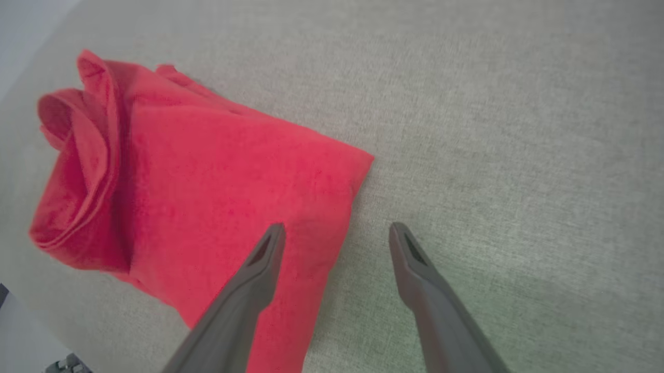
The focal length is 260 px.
range the surface at (423, 327) to the surface at (434, 126): 4.9 inches
true distance the surface at (225, 335) to the surface at (323, 350): 4.0 inches
the surface at (423, 327) observed depth: 2.9 inches
estimated depth of the surface at (225, 335): 2.4 inches
closest between the surface at (331, 184) and the surface at (46, 264): the surface at (331, 184)
the surface at (595, 272) camera distance: 4.7 inches
the surface at (434, 126) camera distance: 6.3 inches
measured depth of the surface at (323, 350): 5.6 inches
